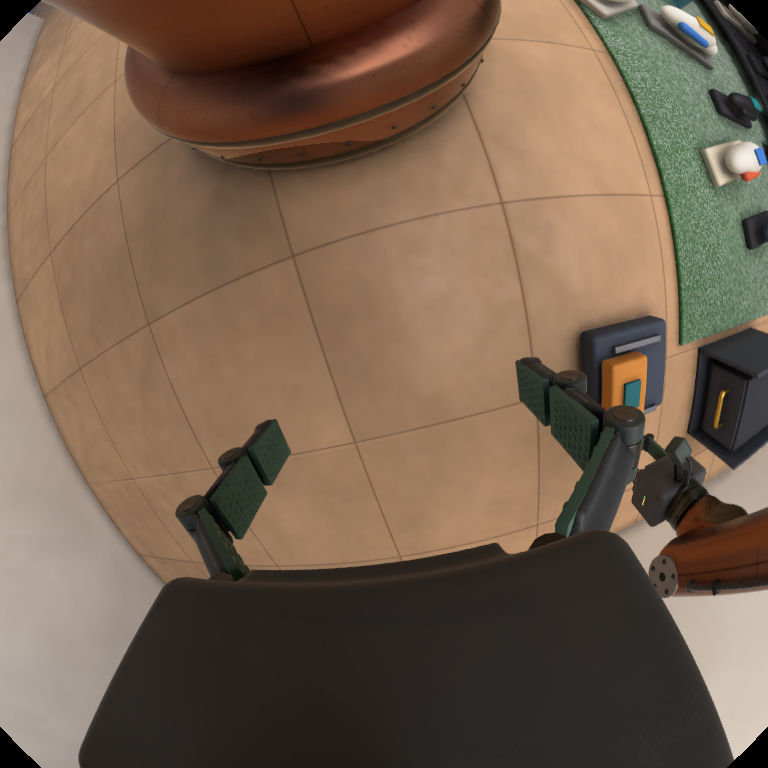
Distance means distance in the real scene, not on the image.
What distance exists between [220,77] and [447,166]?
0.321 meters

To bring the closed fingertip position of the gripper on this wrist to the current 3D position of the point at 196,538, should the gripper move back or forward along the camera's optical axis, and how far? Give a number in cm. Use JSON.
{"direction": "back", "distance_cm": 7.5}

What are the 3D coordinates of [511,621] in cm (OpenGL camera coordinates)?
(1.6, -3.0, -2.9)

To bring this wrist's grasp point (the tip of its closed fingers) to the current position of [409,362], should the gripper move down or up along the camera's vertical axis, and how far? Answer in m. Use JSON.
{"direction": "up", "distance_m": 0.047}

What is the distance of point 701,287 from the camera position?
1.212 feet

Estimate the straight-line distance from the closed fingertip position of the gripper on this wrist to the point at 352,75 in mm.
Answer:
296

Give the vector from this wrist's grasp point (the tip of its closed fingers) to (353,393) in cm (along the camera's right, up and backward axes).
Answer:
(-5.5, 0.0, -32.2)

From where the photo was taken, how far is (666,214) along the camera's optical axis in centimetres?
34.3

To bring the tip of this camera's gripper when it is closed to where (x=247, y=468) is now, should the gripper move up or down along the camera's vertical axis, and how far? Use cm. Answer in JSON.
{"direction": "down", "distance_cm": 2.6}

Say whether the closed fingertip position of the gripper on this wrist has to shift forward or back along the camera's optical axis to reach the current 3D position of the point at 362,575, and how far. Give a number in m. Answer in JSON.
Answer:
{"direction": "back", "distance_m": 0.121}

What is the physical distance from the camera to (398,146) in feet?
1.166

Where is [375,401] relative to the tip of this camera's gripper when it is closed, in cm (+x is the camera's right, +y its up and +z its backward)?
(-2.0, -1.3, -32.5)

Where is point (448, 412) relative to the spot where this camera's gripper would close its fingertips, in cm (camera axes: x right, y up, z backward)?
(9.8, -3.2, -32.7)

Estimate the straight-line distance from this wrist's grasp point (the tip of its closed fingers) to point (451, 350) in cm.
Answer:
31.3

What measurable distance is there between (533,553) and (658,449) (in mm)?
474

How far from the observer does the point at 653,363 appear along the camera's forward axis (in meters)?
0.396

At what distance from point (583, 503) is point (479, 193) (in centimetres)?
44.7

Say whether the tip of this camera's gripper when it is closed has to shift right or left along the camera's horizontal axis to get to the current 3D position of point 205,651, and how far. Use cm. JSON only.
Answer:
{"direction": "left", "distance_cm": 3.5}

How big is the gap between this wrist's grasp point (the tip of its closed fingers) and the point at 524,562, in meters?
0.134

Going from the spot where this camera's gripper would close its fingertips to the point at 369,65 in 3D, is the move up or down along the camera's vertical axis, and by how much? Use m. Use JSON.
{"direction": "up", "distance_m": 0.302}
